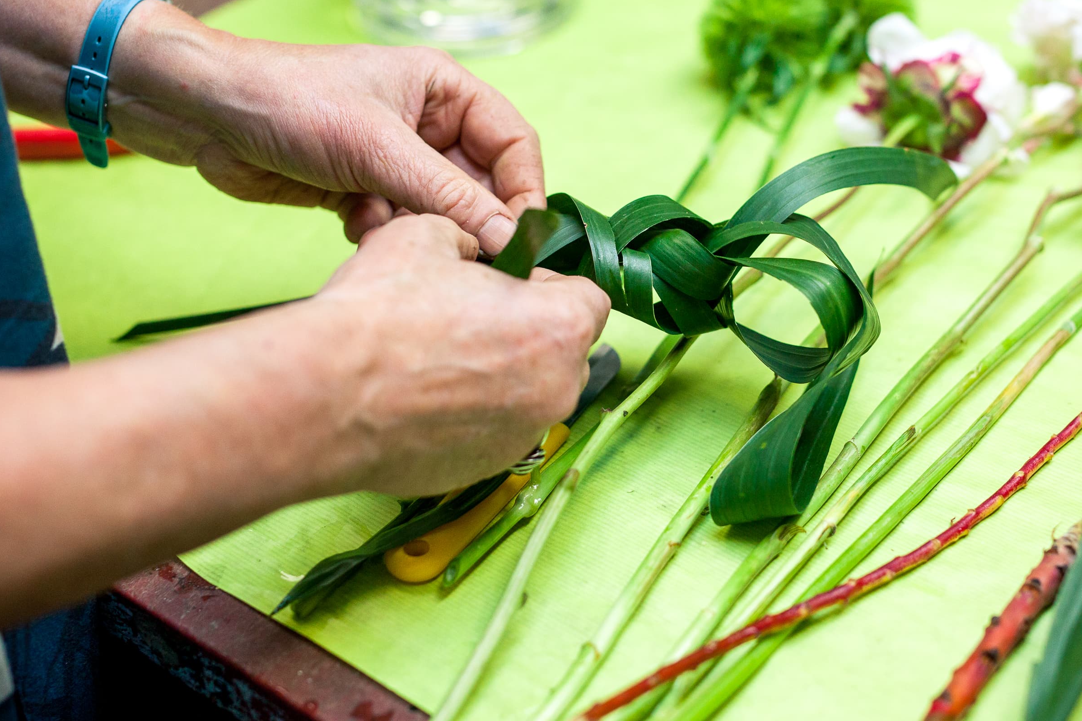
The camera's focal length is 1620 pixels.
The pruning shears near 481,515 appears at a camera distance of 22.7 inches.
